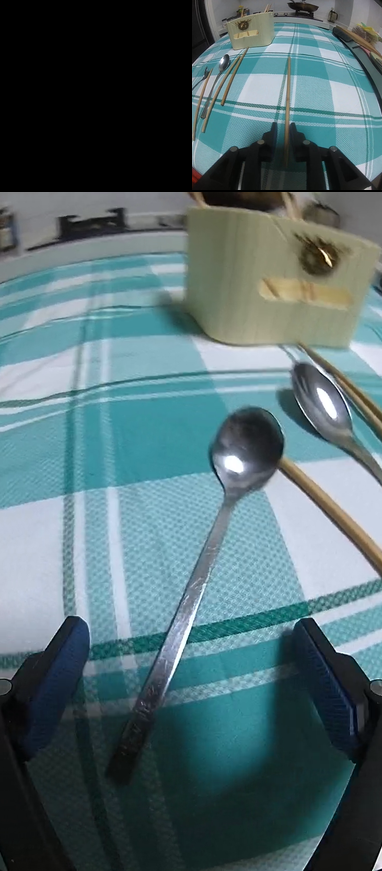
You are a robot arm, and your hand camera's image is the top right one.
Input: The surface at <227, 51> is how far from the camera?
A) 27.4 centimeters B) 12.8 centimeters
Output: A
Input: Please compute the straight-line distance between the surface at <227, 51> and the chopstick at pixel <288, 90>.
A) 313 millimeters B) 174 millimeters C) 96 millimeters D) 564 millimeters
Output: A
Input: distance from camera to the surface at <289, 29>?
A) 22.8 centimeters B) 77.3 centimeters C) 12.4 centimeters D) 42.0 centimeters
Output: D
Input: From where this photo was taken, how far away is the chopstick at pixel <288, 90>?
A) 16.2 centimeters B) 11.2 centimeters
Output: A
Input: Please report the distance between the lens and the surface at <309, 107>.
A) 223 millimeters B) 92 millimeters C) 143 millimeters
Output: C
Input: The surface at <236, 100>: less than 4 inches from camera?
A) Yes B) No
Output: B
